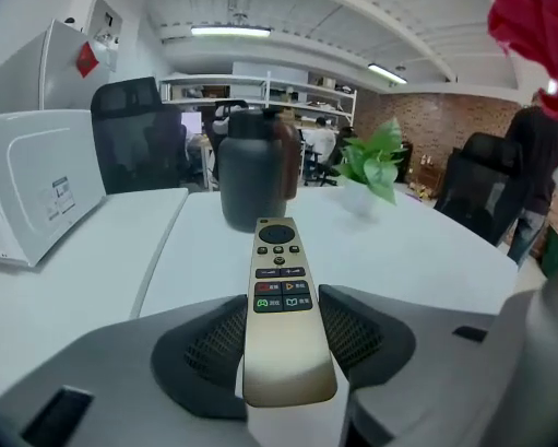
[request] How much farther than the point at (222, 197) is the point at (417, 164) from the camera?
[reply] ~304.6 centimetres
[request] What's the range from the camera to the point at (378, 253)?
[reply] ~27.6 centimetres
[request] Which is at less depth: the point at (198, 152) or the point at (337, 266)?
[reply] The point at (337, 266)
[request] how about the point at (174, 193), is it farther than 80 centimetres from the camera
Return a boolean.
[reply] False
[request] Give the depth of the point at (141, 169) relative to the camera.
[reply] ~61.4 centimetres
